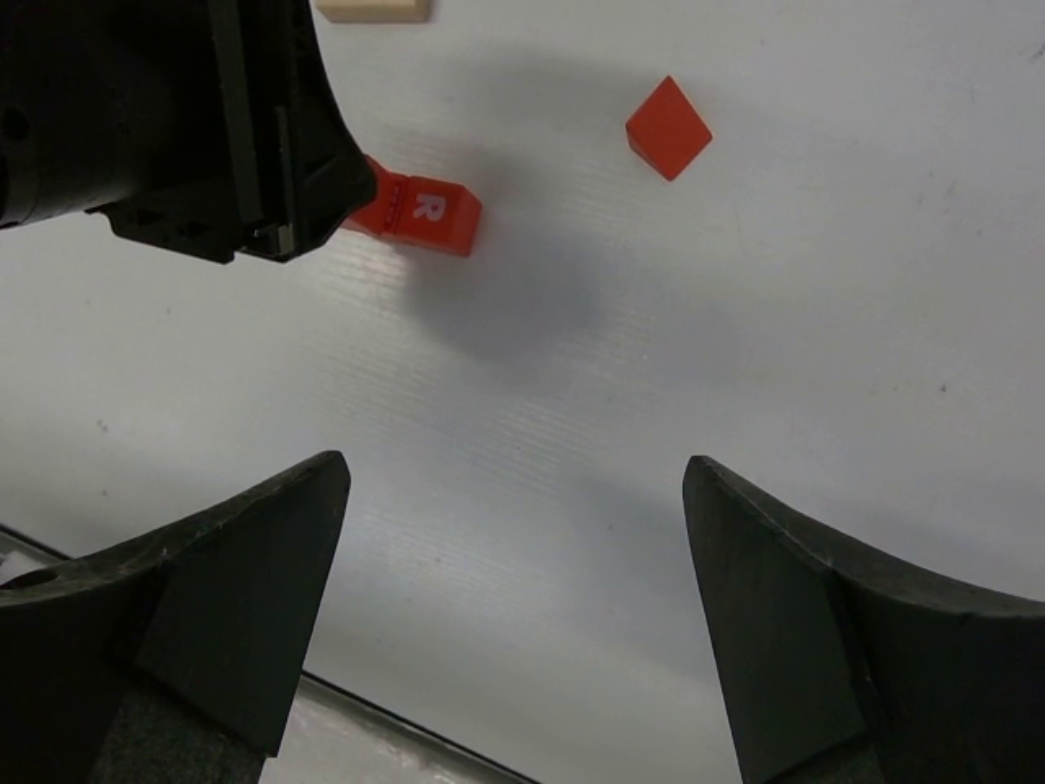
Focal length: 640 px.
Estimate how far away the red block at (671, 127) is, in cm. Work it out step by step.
Actual span ~ 3.2 cm
Edge pixels: (643, 158), (692, 105)
Apparent span = sqrt((692 - 643)**2 + (158 - 105)**2) = 72 px
Depth = focal length * actual span / apparent span = 640 * 3.2 / 72 = 28.4 cm
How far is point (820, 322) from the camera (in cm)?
29.5
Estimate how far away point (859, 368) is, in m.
0.291
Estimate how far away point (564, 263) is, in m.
0.322
